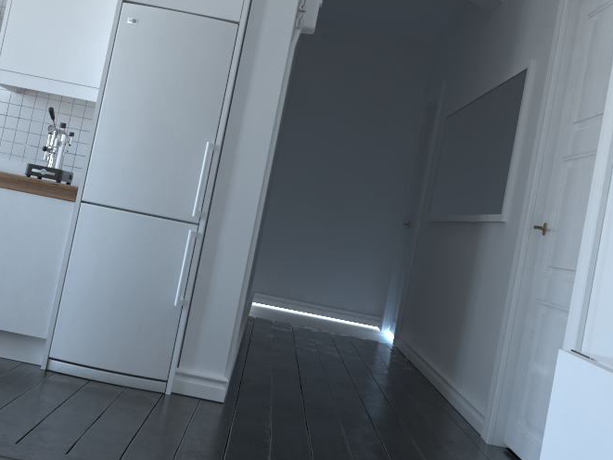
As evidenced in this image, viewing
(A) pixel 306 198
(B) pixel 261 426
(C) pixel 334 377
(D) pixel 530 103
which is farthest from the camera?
(A) pixel 306 198

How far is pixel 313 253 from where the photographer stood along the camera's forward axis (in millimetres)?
8801

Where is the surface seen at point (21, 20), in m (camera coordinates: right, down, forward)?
(-1.49, -1.10, 4.16)

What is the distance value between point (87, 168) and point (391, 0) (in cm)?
441

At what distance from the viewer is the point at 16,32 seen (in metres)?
4.16

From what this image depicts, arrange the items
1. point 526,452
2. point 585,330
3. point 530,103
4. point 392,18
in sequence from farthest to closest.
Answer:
point 392,18, point 530,103, point 526,452, point 585,330

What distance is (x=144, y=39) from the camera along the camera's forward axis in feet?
12.6

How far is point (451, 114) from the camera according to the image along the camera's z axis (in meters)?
6.87

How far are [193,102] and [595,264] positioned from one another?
1928mm

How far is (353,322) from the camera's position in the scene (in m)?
8.81

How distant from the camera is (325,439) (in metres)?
3.69

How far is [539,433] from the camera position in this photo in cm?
382

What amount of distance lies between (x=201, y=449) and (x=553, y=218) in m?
2.10

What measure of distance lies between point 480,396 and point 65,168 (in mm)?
2646

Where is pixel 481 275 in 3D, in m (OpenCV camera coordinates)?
(1.07, 0.28, 5.07)

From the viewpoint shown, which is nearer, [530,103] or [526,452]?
[526,452]

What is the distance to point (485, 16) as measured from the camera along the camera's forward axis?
20.8 feet

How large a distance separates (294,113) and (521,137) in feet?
14.2

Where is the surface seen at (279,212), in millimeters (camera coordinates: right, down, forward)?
(-291, -188, 8782)

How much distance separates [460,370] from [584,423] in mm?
3399

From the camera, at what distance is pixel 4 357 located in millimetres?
3934

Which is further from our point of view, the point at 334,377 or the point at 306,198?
the point at 306,198

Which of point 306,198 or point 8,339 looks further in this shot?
point 306,198
